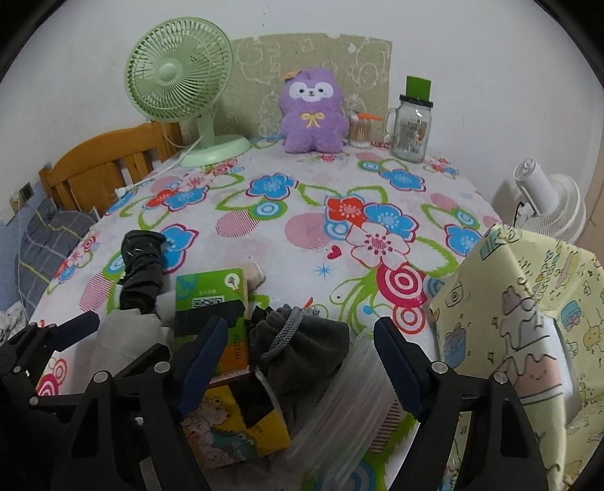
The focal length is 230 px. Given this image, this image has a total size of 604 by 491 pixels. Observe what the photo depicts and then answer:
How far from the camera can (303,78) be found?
1.314 ft

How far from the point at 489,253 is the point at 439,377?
8.0 centimetres

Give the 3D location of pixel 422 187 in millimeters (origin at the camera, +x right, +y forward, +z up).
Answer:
(204, 338, 119)

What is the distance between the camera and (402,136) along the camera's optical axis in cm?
39.6

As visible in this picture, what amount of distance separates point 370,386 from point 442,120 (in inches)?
25.50

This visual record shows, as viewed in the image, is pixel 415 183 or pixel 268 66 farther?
pixel 268 66

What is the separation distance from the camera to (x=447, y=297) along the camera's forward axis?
14.1 cm

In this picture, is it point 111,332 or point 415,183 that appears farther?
point 415,183

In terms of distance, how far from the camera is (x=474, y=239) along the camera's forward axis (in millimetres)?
244

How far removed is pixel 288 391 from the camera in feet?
0.369

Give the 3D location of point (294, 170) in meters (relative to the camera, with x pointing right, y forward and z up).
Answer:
(-0.010, 0.378, 0.151)

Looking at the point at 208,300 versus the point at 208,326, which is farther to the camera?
the point at 208,300

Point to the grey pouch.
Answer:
[302,348]

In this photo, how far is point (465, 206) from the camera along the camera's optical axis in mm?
304

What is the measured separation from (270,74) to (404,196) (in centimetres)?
44.2

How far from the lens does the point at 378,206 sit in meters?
0.292

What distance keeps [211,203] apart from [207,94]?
217mm

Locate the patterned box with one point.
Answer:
(510, 321)

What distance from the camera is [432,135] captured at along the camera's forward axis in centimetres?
49.0
